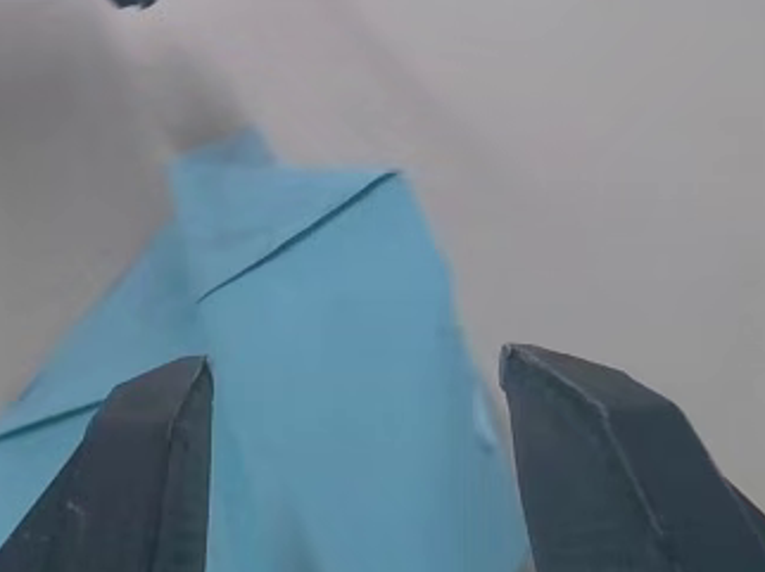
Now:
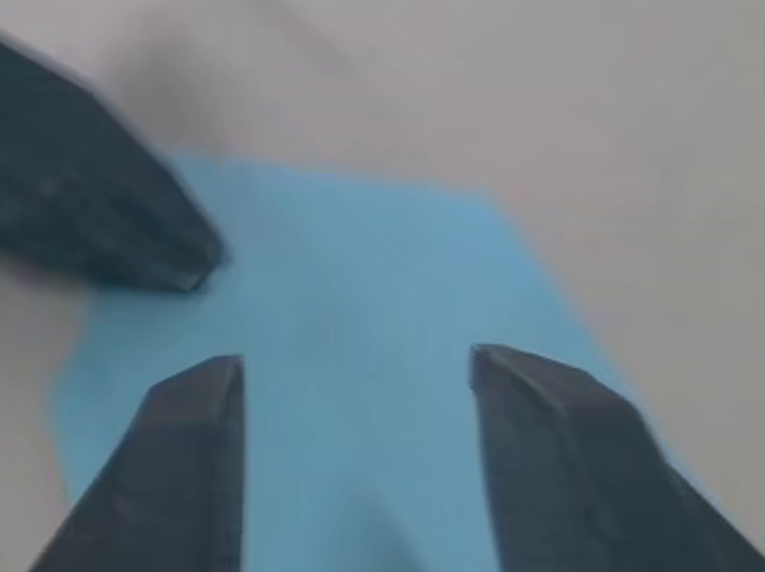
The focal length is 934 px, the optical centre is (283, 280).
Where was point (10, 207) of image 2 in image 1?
moved
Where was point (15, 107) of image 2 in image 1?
moved
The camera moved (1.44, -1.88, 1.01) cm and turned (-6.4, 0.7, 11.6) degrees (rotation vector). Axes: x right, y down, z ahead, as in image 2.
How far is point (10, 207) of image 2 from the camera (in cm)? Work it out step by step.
In image 1: it moved, so can't triangulate
Estimated depth ≈ 16.2 cm
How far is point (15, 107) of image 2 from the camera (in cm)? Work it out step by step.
In image 1: it moved, so can't triangulate
Estimated depth ≈ 17.0 cm
